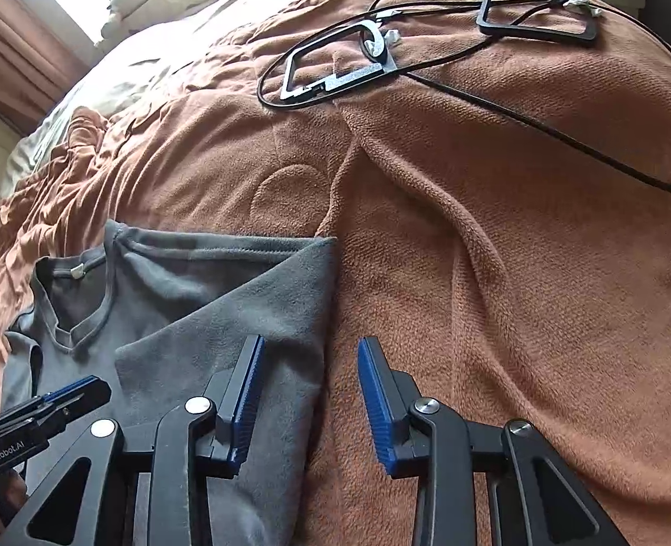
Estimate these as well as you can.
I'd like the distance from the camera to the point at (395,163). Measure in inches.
6.9in.
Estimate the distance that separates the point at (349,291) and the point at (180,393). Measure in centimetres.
11.4cm.
